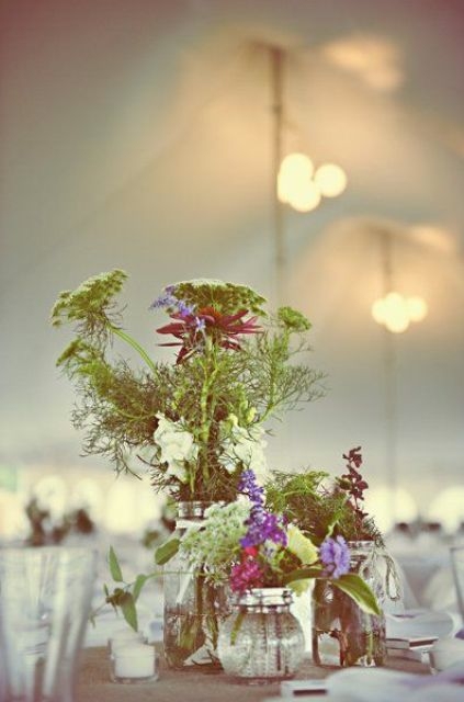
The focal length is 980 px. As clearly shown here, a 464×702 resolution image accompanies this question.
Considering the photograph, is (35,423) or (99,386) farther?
(35,423)

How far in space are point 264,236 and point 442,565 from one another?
4505 millimetres

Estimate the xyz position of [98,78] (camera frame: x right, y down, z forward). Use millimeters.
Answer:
(-678, -1381, 4961)

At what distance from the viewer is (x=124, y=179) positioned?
6230 mm

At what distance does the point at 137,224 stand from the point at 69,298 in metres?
5.38

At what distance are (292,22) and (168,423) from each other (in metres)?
4.41

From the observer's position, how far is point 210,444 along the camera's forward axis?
4.14ft

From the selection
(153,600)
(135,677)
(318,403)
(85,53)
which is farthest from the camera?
(318,403)

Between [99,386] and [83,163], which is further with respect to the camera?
[83,163]

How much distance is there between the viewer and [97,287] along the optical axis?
4.32 feet

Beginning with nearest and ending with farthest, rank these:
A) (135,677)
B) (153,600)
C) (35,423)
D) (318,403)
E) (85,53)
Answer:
(135,677) → (153,600) → (85,53) → (35,423) → (318,403)

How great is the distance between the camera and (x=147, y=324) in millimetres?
6379

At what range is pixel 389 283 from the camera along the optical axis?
9.26 meters

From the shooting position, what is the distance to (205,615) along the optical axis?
1.21 m

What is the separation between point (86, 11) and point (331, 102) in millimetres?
2130

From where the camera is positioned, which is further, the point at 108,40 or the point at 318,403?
the point at 318,403

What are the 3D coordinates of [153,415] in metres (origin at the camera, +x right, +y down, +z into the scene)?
(-0.10, 0.08, 1.27)

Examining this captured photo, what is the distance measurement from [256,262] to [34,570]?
6624mm

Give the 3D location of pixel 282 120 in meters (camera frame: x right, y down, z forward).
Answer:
(0.35, -1.58, 6.70)

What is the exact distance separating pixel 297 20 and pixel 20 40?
1.49m

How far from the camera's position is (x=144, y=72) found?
16.8 ft

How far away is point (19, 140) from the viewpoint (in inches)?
205

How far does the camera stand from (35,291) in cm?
639
